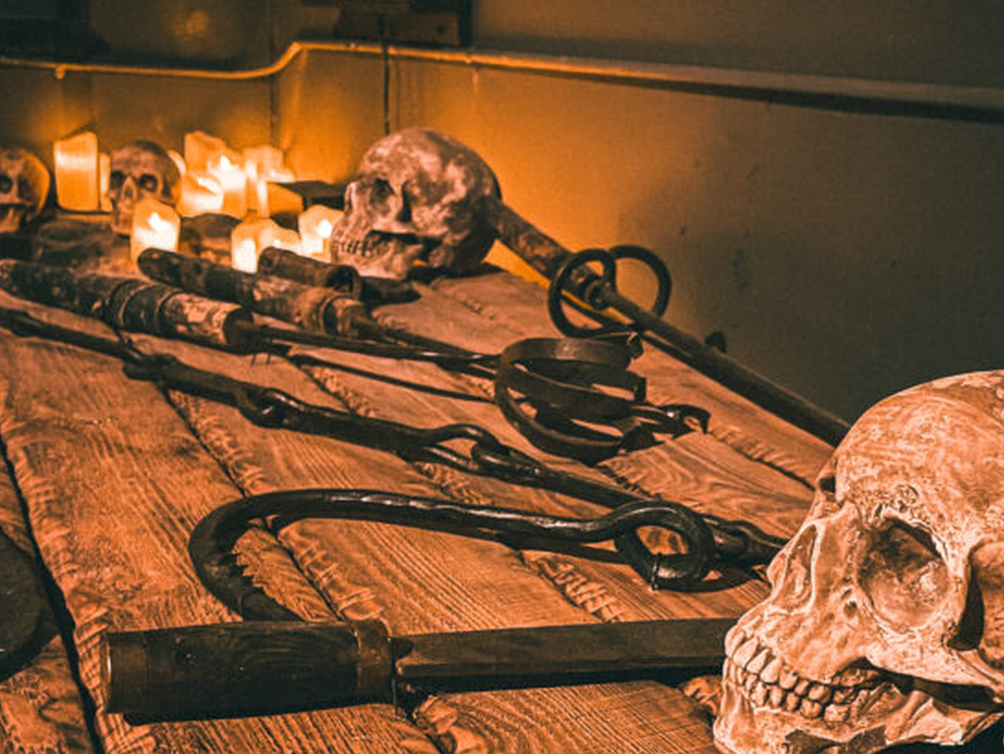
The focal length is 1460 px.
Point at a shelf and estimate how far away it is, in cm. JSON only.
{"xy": [399, 19], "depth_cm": 192.7}
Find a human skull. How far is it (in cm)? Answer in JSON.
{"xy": [416, 206], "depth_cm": 137.7}
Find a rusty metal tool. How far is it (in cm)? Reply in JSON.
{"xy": [383, 664], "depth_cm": 68.0}
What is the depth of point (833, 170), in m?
1.155
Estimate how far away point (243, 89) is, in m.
2.544
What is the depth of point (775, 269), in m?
1.237
